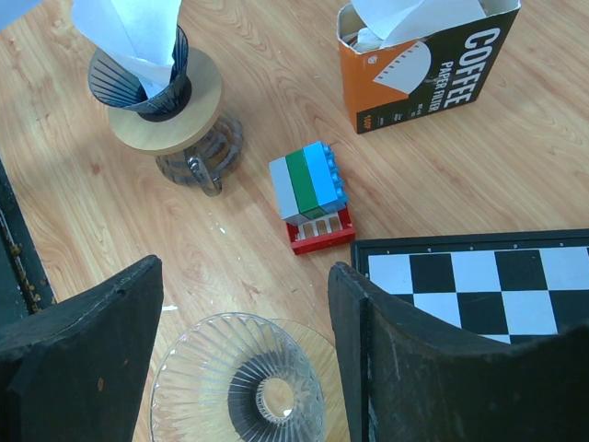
the surface at (126, 150) depth from viewpoint:
19.4 inches
spatial distance the surface at (555, 88) to the surface at (237, 209):
14.3 inches
lens-to-surface at (555, 88) distance:
17.3 inches
lens-to-surface at (187, 284) distance:
16.8 inches
distance from camera to the surface at (96, 144):
19.8 inches
